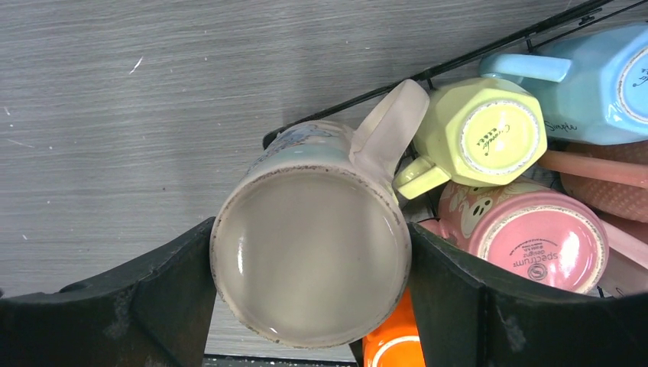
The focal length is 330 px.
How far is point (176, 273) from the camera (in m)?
0.096
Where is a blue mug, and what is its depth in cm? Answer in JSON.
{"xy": [584, 76], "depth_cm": 20.4}
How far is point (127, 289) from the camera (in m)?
0.072
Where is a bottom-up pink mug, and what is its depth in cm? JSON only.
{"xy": [516, 223], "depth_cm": 21.1}
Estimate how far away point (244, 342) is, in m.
0.433
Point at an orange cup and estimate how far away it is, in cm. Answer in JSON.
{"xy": [392, 349], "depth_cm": 27.9}
